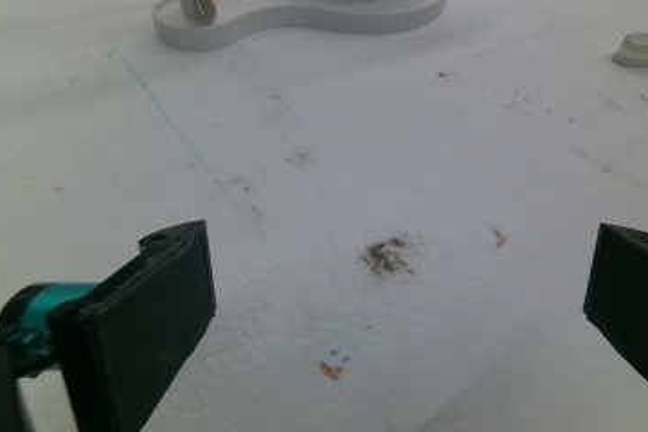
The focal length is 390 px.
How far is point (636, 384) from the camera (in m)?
0.149
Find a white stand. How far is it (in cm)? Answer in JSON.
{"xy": [179, 24], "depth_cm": 25.8}
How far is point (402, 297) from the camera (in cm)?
16.4
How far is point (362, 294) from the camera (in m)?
0.163
